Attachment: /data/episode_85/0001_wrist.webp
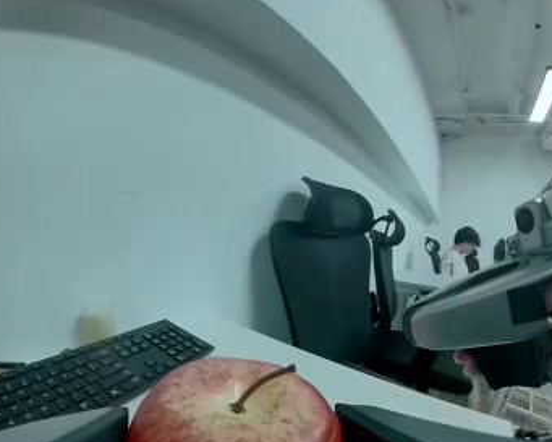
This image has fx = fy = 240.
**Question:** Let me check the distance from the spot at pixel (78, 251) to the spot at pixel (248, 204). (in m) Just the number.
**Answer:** 0.440

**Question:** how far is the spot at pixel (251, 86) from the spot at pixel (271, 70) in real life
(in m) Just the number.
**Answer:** 0.121

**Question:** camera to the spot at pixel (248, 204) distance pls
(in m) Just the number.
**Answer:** 0.685

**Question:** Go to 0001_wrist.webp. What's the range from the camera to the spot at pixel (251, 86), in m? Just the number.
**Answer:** 0.712

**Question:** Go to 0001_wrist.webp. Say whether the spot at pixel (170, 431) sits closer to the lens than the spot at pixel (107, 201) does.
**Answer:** yes

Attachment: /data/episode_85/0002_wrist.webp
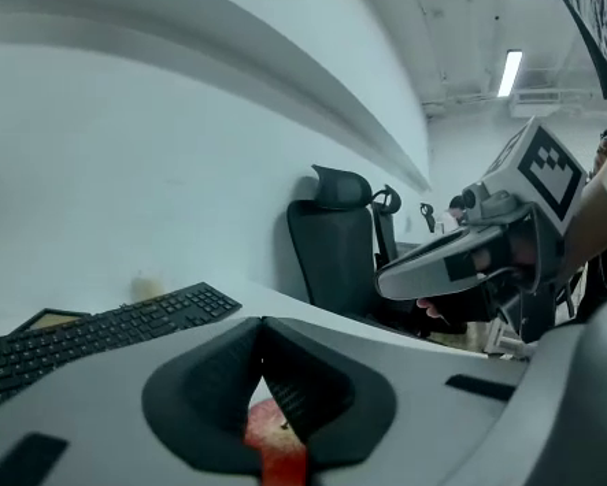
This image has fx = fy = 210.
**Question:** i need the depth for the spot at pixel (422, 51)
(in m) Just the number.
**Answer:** 2.098

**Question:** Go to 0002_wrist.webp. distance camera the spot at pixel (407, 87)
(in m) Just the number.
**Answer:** 2.227

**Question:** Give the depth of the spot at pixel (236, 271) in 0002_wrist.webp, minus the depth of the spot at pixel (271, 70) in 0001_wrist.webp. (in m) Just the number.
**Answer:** -0.159

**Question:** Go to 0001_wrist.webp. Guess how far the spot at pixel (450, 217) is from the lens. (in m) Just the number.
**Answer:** 4.135

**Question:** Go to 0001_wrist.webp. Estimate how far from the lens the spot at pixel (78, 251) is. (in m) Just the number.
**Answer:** 0.343

